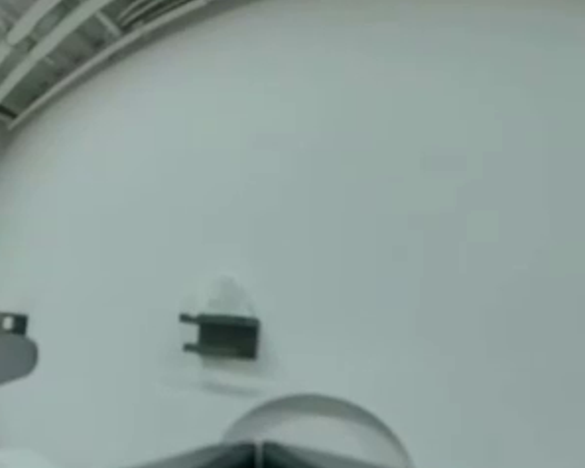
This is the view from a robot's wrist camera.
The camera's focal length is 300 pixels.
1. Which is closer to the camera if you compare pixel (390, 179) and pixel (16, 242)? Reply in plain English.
Pixel (390, 179) is the nearer one.
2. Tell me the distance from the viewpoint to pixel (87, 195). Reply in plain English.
Around 1105 millimeters.
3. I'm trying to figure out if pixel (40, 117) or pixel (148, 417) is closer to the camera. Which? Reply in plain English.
Pixel (148, 417), by the look of it.
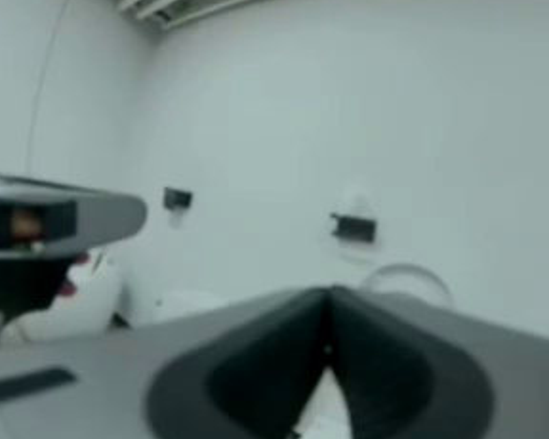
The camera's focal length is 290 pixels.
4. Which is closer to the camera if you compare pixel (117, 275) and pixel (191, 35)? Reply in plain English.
Pixel (117, 275) is the nearer one.
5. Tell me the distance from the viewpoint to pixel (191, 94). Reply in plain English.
Around 2015 millimeters.
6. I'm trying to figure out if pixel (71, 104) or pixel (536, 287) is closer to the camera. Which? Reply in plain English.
Pixel (536, 287), by the look of it.
